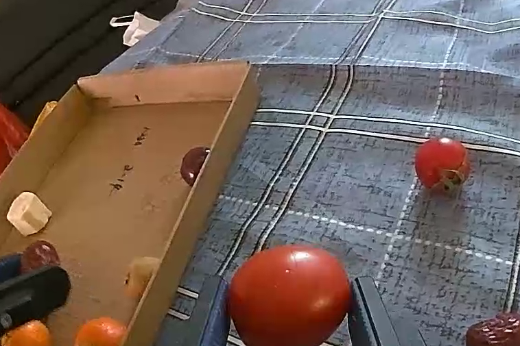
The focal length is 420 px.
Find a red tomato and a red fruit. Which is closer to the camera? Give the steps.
Red tomato: pixel (288, 300), depth ≈ 10.5 cm
Red fruit: pixel (498, 340), depth ≈ 15.6 cm
Depths: 10.5 < 15.6
Closer: red tomato
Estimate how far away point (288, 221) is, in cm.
25.0
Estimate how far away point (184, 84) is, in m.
0.35
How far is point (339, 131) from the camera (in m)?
0.29
